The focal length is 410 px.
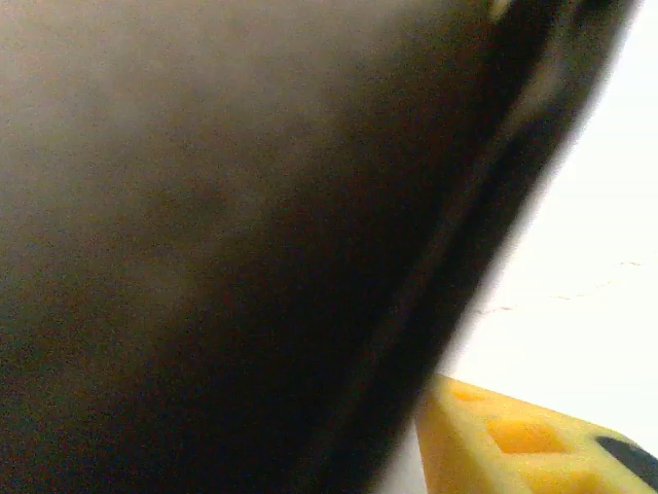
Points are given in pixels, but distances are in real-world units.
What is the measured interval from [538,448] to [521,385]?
10.0 cm

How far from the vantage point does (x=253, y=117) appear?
0.16 meters

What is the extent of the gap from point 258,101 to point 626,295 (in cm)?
16.8

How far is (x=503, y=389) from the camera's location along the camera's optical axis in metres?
0.15

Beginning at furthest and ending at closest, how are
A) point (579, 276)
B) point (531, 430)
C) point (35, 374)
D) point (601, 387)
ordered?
1. point (579, 276)
2. point (601, 387)
3. point (35, 374)
4. point (531, 430)

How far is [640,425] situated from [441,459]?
0.407 ft

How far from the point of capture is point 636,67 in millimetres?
220

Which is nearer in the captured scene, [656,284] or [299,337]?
[299,337]

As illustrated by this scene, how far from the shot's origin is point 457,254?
0.513 ft

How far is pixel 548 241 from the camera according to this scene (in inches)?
7.05

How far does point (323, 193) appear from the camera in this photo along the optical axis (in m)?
0.15

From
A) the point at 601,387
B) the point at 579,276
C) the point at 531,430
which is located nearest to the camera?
the point at 531,430

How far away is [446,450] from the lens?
0.06 metres

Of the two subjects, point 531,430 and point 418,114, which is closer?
point 531,430

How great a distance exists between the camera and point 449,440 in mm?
62

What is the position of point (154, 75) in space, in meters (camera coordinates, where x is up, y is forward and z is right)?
(0.065, 0.153, -0.066)

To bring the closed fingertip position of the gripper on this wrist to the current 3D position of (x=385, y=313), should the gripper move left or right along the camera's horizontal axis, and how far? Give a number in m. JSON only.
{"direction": "right", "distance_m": 0.019}

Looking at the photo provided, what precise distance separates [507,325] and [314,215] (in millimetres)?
91

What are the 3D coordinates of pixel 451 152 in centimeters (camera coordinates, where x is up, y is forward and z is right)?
(3.8, 16.5, 5.1)

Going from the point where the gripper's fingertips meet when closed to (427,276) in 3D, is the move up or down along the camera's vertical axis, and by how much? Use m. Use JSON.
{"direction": "up", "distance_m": 0.023}

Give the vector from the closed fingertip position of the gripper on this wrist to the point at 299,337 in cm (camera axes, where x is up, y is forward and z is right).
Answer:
(0.3, 4.2, -1.1)

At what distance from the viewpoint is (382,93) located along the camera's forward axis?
167mm

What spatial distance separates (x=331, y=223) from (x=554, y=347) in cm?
10.1

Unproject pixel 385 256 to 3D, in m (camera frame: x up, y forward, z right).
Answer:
(-0.004, 0.149, 0.021)

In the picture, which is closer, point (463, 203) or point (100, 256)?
point (100, 256)

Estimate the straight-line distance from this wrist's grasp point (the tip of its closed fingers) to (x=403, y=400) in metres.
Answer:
0.05
